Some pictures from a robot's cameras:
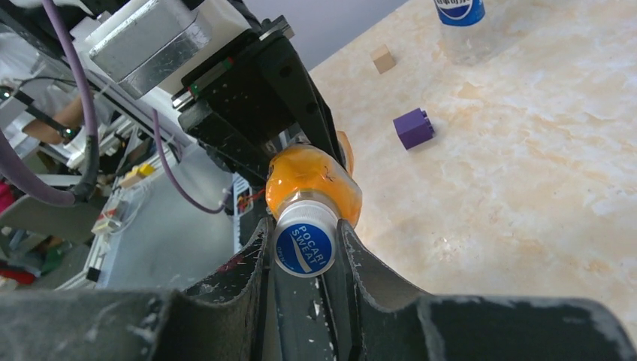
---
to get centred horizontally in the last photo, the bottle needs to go left.
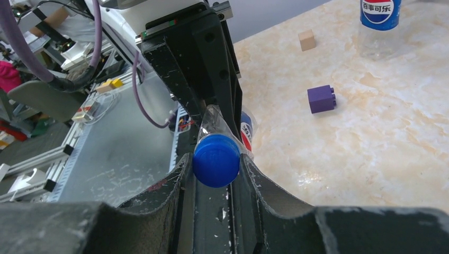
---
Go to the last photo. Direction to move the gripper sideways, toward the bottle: right.
